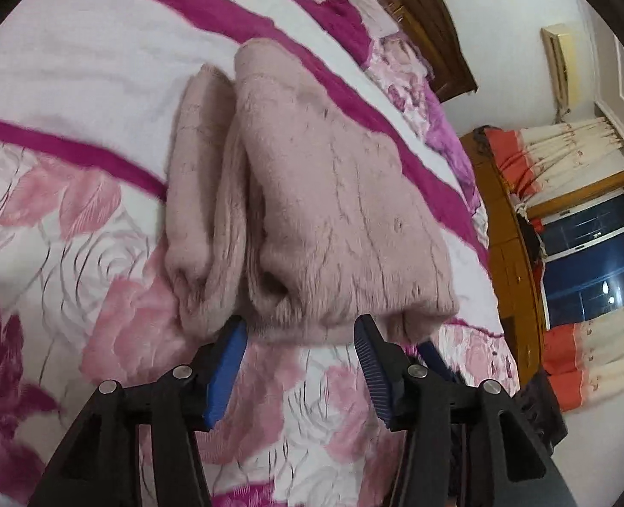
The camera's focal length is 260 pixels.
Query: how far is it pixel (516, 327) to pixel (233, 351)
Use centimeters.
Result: 193.7 centimeters
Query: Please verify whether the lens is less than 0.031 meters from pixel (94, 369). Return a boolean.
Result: False
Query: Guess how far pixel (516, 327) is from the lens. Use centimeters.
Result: Looks like 133.4 centimeters.
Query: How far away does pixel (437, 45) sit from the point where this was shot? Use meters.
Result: The camera is 1.273 meters from pixel (437, 45).
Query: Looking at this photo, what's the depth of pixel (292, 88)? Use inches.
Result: Roughly 5.9 inches.
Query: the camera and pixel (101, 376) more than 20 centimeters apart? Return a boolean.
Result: False
